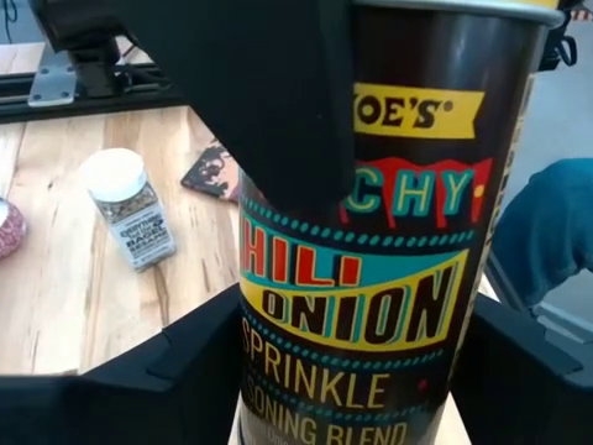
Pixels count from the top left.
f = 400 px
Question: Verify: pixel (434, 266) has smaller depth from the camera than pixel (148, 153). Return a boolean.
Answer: True

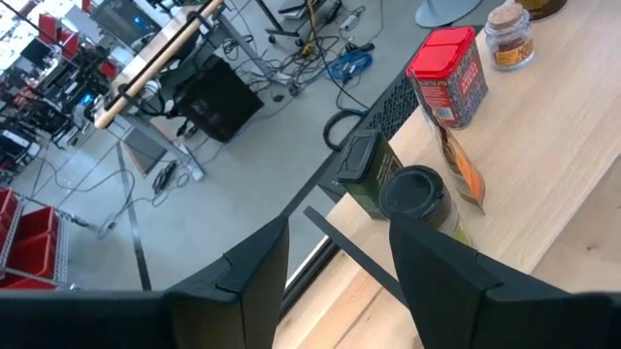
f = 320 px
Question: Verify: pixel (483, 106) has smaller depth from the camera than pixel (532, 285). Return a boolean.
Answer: False

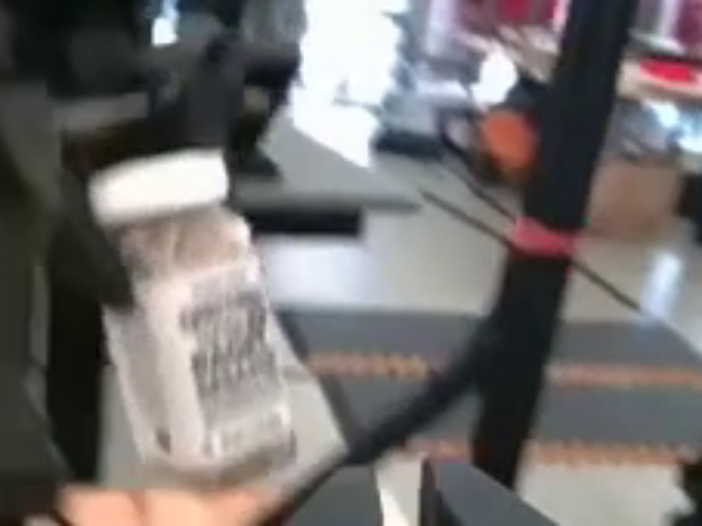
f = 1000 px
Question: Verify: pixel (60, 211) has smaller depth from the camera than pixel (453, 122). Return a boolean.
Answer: True

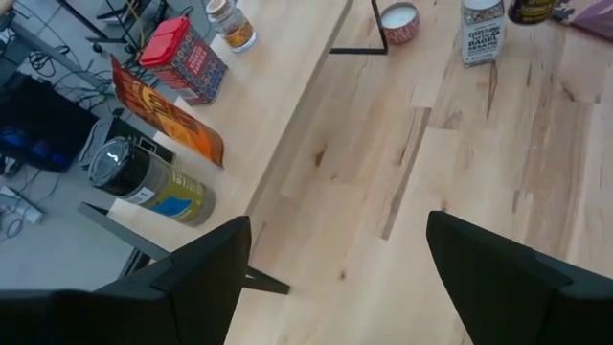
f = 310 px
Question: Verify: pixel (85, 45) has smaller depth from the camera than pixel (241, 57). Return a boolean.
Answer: False

